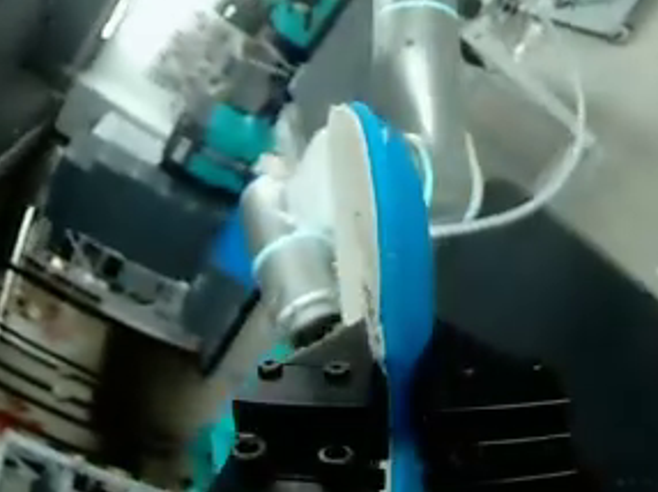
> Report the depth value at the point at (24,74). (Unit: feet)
14.4
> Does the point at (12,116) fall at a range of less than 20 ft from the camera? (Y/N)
Y
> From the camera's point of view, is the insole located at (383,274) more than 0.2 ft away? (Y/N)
Y
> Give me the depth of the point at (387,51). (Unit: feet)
1.4
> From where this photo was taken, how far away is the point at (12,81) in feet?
13.6
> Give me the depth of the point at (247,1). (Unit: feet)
14.6
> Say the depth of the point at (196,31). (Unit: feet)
15.1
